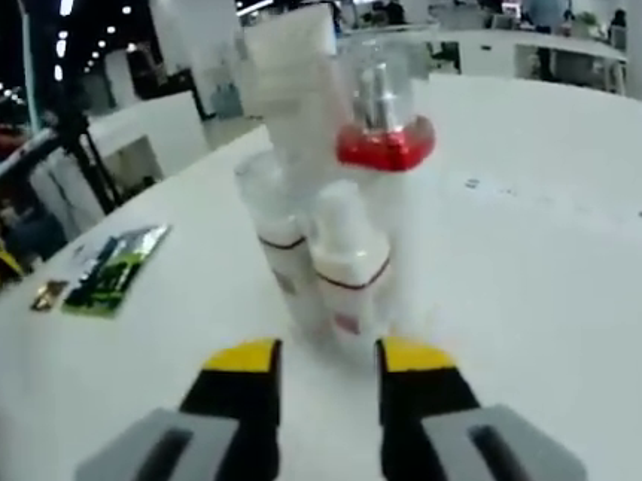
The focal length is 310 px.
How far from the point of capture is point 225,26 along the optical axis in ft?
11.590

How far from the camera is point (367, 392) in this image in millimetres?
171

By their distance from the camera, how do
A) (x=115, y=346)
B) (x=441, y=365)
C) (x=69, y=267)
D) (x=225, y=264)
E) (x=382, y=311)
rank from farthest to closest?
1. (x=69, y=267)
2. (x=225, y=264)
3. (x=115, y=346)
4. (x=382, y=311)
5. (x=441, y=365)

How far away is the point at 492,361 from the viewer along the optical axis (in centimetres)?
16.4

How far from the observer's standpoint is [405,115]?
0.114 m

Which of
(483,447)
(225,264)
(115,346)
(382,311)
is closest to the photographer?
(483,447)

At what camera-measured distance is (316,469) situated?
0.444 ft

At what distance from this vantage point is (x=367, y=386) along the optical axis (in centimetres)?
17.4

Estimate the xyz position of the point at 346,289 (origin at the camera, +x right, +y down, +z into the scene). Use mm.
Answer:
(11, 21, 130)

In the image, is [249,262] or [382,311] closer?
[382,311]

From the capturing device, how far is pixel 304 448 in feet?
0.482

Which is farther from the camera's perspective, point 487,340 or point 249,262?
point 249,262

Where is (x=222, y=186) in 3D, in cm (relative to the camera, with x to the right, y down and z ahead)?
(-14.6, -7.7, 44.1)

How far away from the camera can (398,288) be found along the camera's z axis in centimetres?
14.7

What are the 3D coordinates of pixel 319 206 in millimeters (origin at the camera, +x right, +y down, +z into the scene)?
(-1, -14, 126)

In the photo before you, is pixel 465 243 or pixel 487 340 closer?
pixel 487 340

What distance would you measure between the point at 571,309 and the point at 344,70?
220 mm

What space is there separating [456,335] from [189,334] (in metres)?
0.200

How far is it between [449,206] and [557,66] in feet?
9.410

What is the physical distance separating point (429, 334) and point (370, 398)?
2.33 inches

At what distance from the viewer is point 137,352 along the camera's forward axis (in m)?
0.219

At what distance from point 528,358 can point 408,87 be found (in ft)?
0.574

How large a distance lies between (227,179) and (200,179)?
0.198ft
